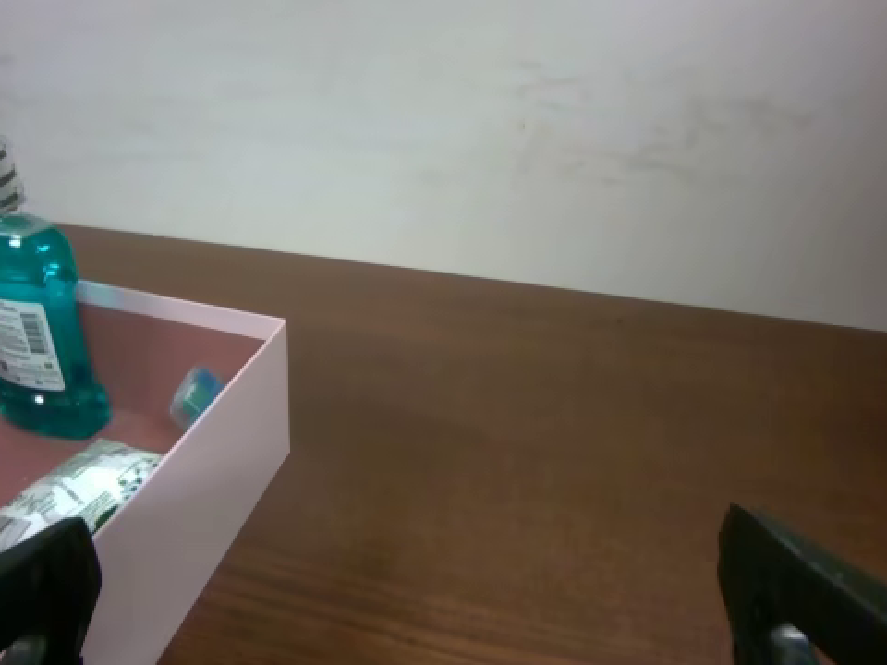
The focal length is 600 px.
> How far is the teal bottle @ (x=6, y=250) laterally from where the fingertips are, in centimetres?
left: 19.2
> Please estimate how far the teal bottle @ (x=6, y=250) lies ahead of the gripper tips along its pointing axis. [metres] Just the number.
0.216
